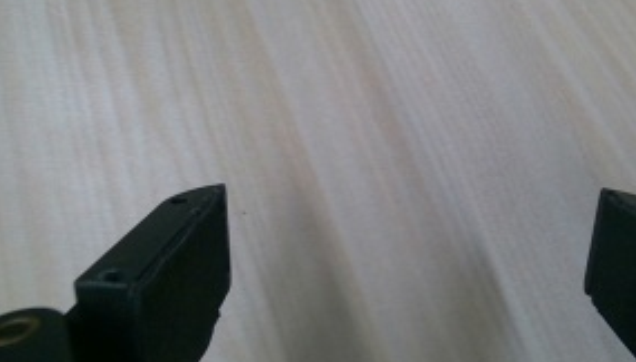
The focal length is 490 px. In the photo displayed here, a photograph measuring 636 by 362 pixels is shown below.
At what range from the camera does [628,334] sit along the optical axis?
7.9cm

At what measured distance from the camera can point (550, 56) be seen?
145mm

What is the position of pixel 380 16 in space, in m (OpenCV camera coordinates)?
(0.020, -0.052, 0.152)

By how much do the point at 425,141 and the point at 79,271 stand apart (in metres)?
0.102

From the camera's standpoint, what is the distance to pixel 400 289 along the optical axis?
5.16 inches

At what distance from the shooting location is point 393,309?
13.0 cm

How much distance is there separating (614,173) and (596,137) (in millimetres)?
12

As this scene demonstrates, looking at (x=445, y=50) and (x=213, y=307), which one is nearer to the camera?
(x=213, y=307)

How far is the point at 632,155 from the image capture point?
0.448 ft

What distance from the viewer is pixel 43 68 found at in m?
0.153

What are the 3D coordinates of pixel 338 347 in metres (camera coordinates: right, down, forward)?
(0.006, 0.044, 0.128)

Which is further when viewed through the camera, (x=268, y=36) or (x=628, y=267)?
(x=268, y=36)

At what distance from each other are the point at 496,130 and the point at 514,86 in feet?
0.053

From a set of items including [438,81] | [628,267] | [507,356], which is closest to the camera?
[628,267]

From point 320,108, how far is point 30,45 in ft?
0.299

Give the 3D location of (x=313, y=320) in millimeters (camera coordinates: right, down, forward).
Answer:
(-1, 37, 130)

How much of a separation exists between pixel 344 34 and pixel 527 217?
78 mm

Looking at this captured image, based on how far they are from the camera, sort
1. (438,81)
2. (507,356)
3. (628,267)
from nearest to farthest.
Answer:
(628,267) < (507,356) < (438,81)

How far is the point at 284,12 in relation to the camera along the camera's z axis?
0.504 ft

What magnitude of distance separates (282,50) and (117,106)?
5.2cm

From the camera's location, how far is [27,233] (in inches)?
5.52

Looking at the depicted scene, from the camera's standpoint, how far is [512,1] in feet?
0.493

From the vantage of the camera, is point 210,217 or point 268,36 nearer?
point 210,217
